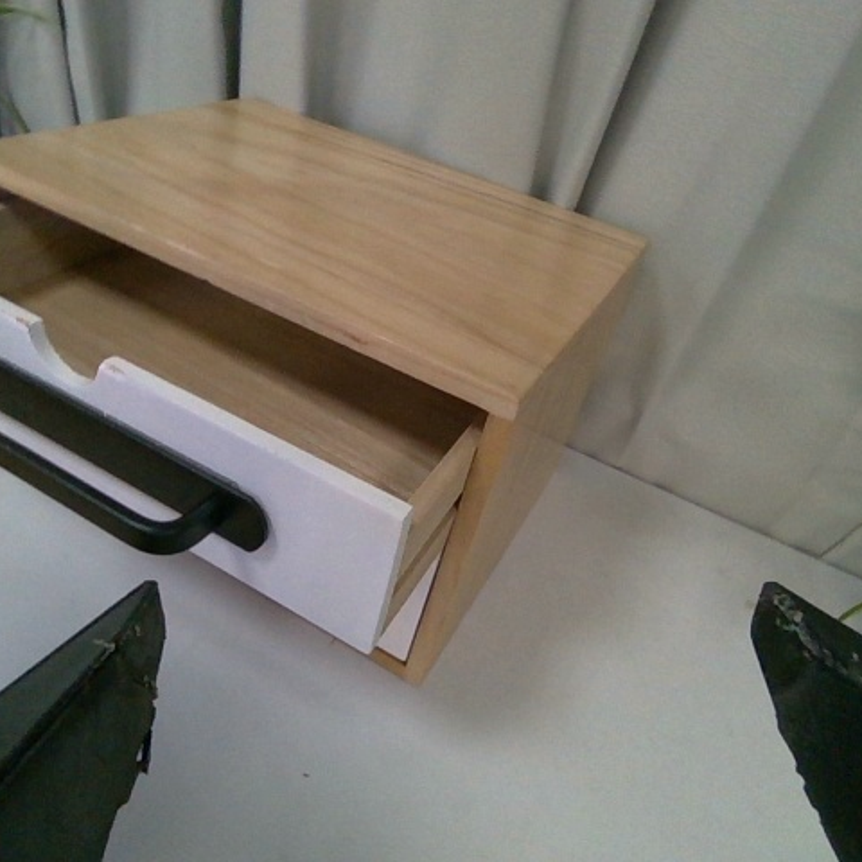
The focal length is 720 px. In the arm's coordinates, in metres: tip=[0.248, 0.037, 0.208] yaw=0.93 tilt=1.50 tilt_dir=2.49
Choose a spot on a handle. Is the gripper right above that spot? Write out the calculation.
Handle: at (212, 507)
Spot straight below the gripper: below the picture
Error right in the picture ≈ -0.056 m
Error up in the picture ≈ 0.143 m
Picture right, in the arm's axes = (cos(yaw), sin(yaw)) = (cos(0.93), sin(0.93)) = (0.598, 0.802)
Picture up, in the arm's axes = (-sin(yaw), cos(yaw)) = (-0.802, 0.598)
Move = error right × picture right + error up × picture up = -0.056 × (0.598, 0.802) + 0.143 × (-0.802, 0.598) = (-0.148, 0.041) m
New position = tip + move = (0.248, 0.037) + (-0.148, 0.041) = (0.100, 0.078) m
Length of the move = √((-0.148)² + 0.041²) = 0.154 m
Lined up (within 0.02 m)? 0.154 ≥ 0.02, so no
